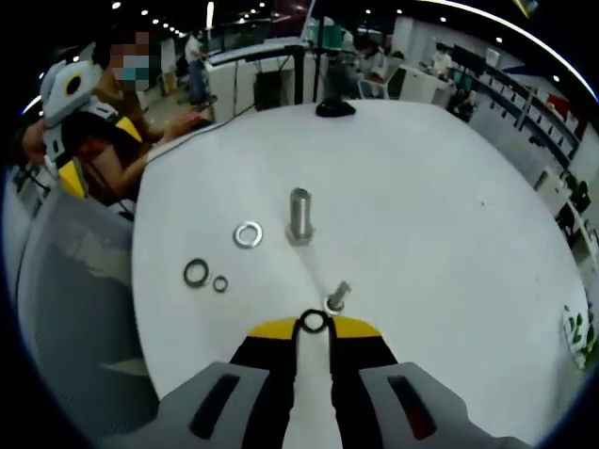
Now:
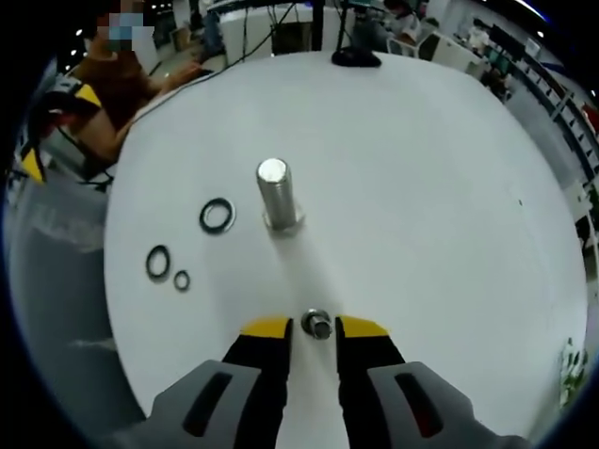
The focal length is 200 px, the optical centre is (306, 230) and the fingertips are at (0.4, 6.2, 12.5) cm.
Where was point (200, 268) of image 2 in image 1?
[236, 275]
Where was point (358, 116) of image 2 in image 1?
[344, 158]
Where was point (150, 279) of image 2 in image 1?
[187, 286]
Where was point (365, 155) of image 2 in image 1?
[353, 187]
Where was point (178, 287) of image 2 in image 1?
[217, 290]
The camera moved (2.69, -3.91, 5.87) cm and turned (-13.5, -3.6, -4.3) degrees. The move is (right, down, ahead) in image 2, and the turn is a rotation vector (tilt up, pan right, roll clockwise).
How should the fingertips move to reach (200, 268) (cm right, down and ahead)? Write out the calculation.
In image 1: (236, 275)
Lens distortion: too large to triangulate
Estimated depth ≈ 14.9 cm
Right of the camera ≈ -8.9 cm
Down from the camera ≈ 3.2 cm
Offset = (right, down, depth) − fingertips = (-8.9, 3.2, 14.9) − (0.4, 6.2, 12.5) = (-9.3, -3.0, 2.4) cm
Would closing now pinch that exact spot? no
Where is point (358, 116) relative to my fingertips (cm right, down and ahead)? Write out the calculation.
In image 1: (344, 158)
Lens distortion: too large to triangulate
Estimated depth ≈ 21.9 cm
Right of the camera ≈ 6.6 cm
Down from the camera ≈ -14.5 cm
Offset = (right, down, depth) − fingertips = (6.6, -14.5, 21.9) − (0.4, 6.2, 12.5) = (6.2, -20.7, 9.4) cm
Would closing now pinch that exact spot? no
